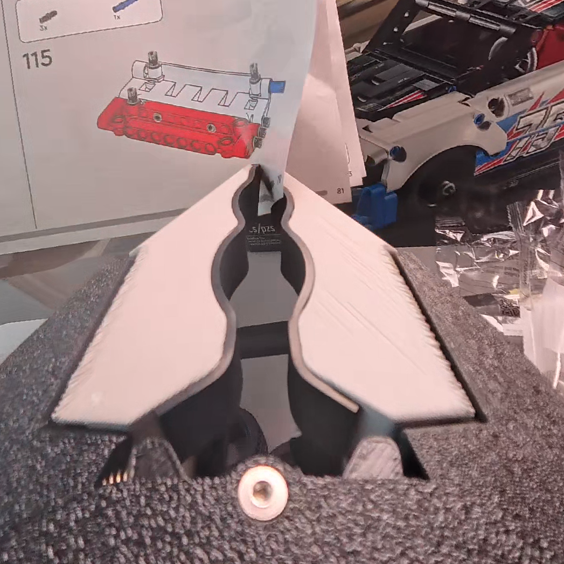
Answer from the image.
Which object, the spot at (7, 99) or the spot at (458, 510), has more distance to the camera? -> The spot at (7, 99)
What distance separates the spot at (64, 559) from the camera? -> About 5.1 centimetres
Give me the depth of the spot at (132, 113). -> About 14.9 centimetres
Tell me the distance between the camera and the spot at (35, 283). -> About 26.3 centimetres
how far apart the spot at (458, 510) and the spot at (291, 179) -> About 8.7 centimetres
is the spot at (266, 238) closer than 25 centimetres to the camera
Answer yes or no. -> No
Give the depth of the spot at (291, 179) relative to the camera. -> About 12.1 centimetres
Length of the straight line joining the spot at (266, 238) and the spot at (35, 283)? -> About 20.6 centimetres
